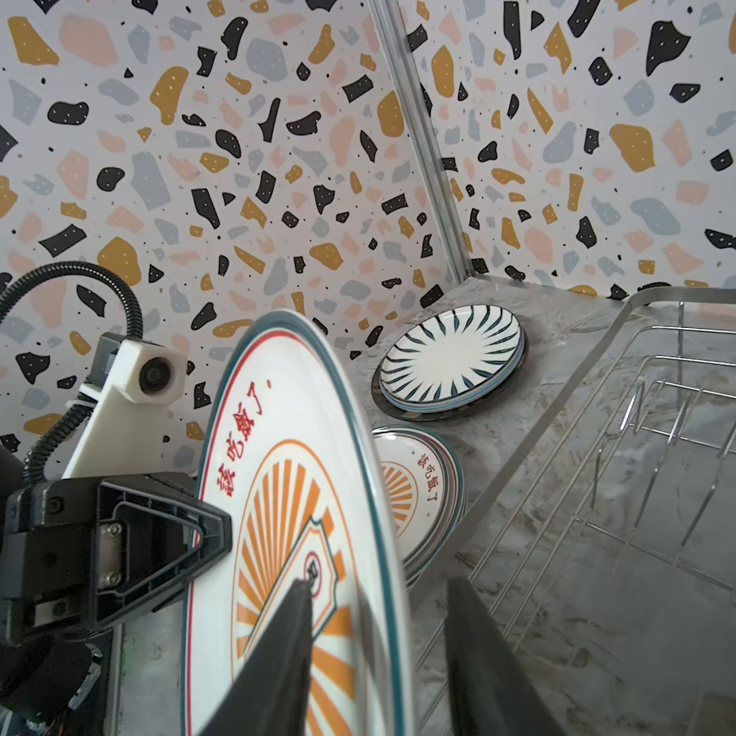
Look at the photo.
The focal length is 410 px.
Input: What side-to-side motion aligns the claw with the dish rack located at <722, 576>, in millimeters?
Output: 239 millimeters right
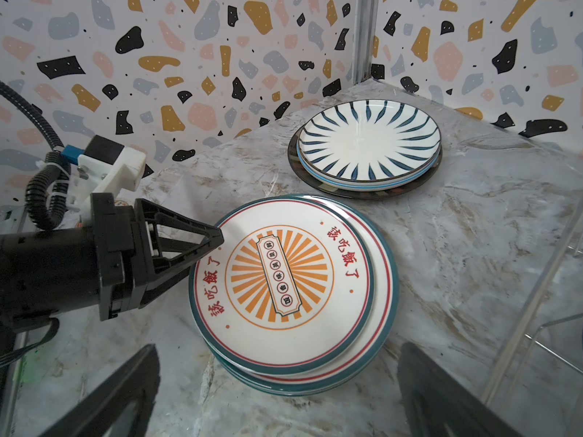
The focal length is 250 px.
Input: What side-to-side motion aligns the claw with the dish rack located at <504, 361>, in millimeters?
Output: 190 millimeters right
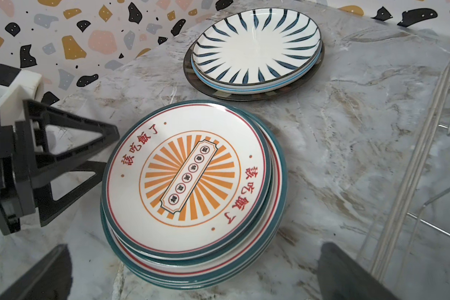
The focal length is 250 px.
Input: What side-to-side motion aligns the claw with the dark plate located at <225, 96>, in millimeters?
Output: 45 millimeters right
